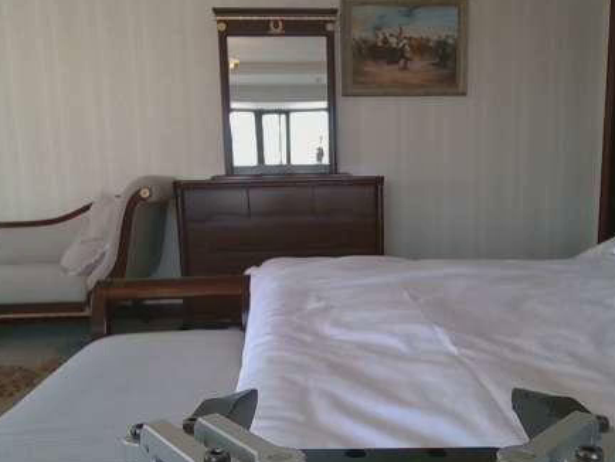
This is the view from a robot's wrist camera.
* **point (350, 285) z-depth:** 1.28m
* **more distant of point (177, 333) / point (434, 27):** point (434, 27)
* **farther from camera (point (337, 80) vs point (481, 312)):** point (337, 80)
